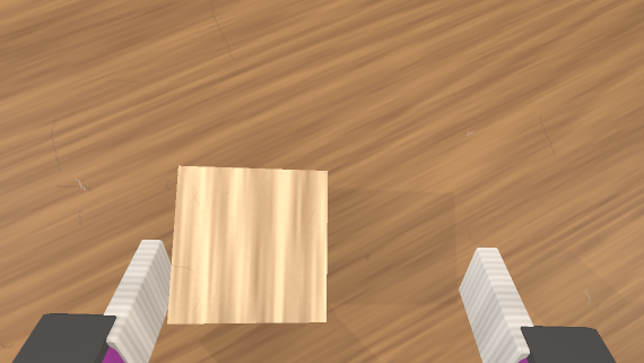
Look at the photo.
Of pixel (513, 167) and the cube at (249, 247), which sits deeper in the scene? pixel (513, 167)
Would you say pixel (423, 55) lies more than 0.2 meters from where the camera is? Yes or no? no
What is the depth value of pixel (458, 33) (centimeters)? around 14.6 centimeters
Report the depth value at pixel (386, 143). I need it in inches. around 5.4 inches
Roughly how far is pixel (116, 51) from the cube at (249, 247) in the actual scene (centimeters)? around 9.2 centimeters
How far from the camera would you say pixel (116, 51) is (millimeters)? around 128 millimeters
